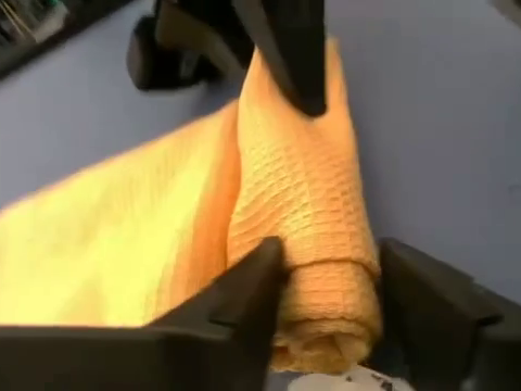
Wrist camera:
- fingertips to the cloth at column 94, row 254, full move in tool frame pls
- Left: 112 mm, down: 30 mm, forward: 57 mm.
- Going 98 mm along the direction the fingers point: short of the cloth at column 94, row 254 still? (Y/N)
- N.
